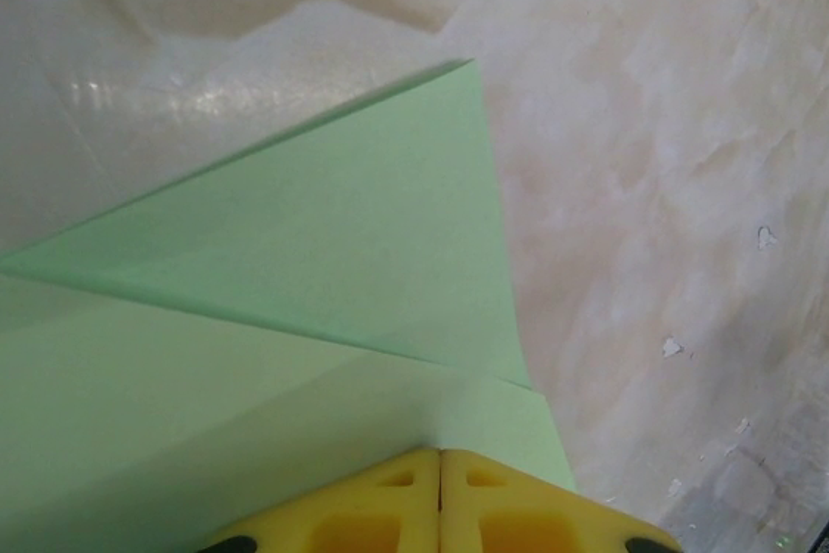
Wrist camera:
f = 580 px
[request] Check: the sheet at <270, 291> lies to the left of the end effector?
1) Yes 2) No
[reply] 1)
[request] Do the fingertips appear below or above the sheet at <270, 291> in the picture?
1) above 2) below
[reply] 2)
